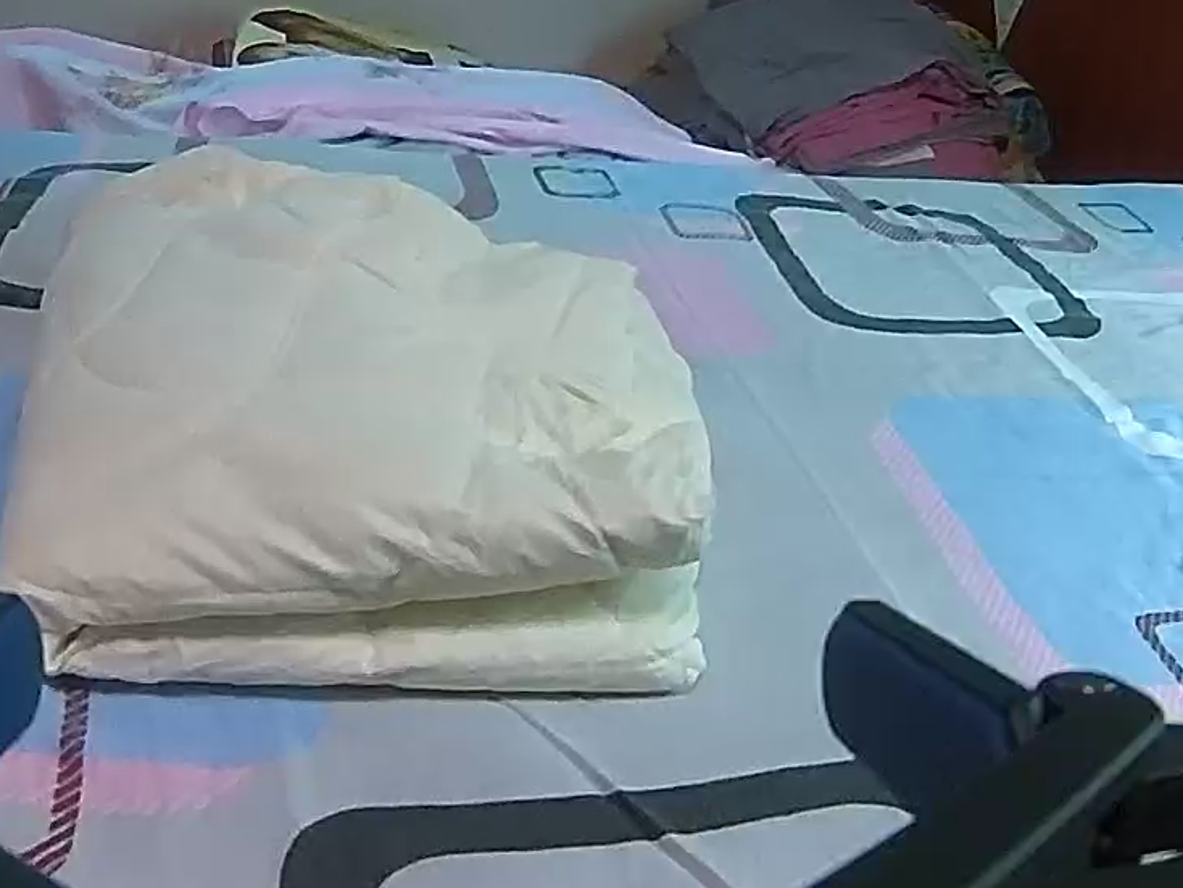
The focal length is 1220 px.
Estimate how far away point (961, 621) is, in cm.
45.4
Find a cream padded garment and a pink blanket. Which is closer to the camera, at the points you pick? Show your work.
Cream padded garment: at (353, 421), depth ≈ 43.1 cm
Pink blanket: at (305, 89), depth ≈ 125.4 cm
Comparison: 43.1 < 125.4
Closer to the camera: cream padded garment
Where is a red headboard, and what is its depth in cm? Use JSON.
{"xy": [1143, 33], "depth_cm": 174.9}
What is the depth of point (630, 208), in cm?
90.4
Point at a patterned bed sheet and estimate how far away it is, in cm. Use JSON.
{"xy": [1030, 390], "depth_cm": 68.6}
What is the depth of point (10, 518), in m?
0.43
